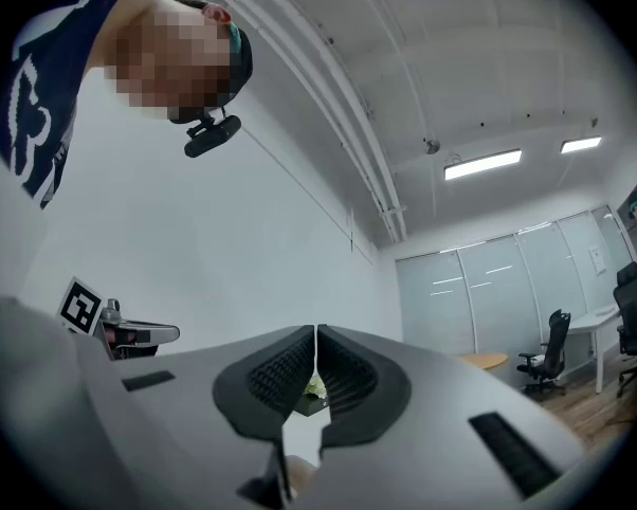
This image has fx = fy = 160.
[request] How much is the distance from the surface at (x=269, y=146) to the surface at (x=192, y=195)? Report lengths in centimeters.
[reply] 66 centimeters
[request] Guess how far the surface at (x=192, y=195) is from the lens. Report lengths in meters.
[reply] 0.49 meters
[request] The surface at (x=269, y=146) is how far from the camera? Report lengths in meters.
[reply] 0.91 meters
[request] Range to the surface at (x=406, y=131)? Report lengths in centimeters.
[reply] 189 centimeters
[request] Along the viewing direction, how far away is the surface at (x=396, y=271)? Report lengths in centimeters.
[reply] 266 centimeters
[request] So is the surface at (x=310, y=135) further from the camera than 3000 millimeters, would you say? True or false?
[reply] false
